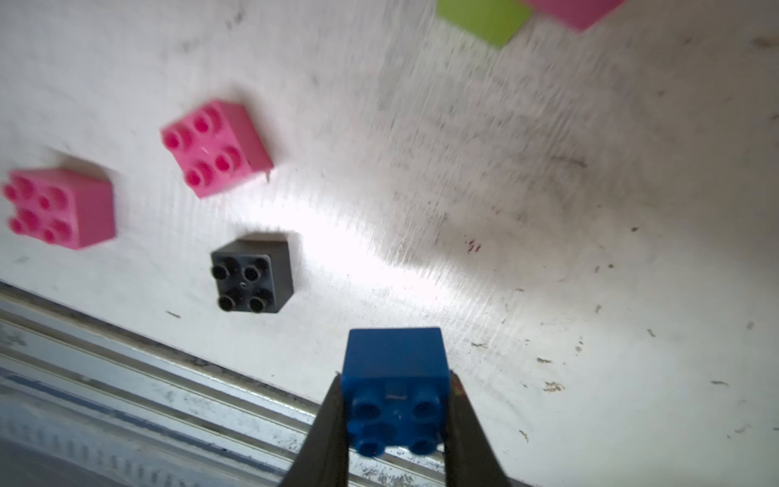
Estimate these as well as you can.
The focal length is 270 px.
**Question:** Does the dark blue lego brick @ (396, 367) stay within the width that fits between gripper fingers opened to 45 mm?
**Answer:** yes

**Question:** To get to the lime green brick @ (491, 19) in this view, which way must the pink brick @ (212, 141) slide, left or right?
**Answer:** right

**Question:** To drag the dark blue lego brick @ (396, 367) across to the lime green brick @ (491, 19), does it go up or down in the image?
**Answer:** up

